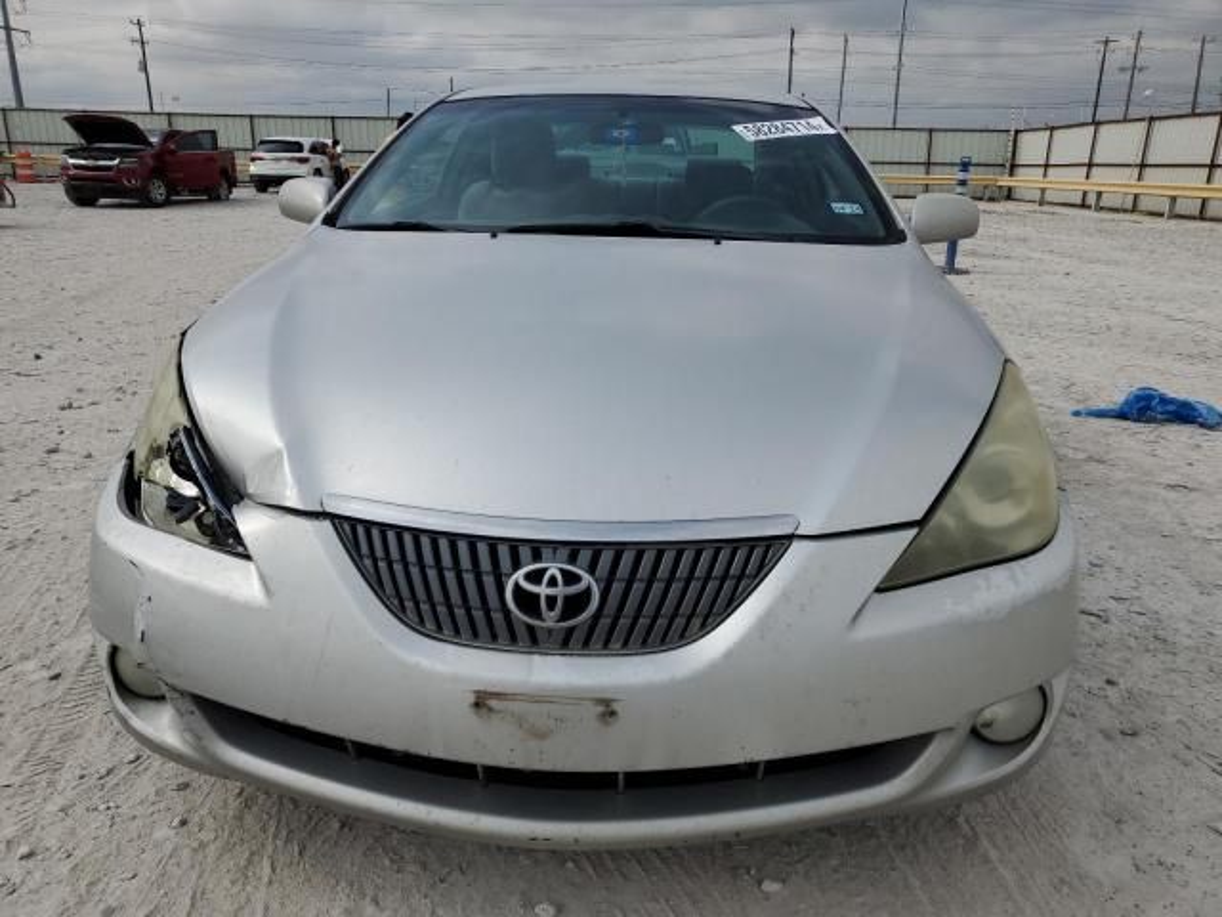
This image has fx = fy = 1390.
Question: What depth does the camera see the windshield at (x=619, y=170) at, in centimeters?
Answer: 375.2 centimeters.

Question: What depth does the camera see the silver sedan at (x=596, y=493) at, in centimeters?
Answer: 244.3 centimeters.

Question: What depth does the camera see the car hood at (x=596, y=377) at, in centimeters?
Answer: 269.1 centimeters.

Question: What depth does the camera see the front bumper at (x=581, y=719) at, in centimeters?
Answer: 234.5 centimeters.

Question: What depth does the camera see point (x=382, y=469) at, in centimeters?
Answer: 249.9 centimeters.

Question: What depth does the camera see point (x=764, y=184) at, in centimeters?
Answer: 378.1 centimeters.

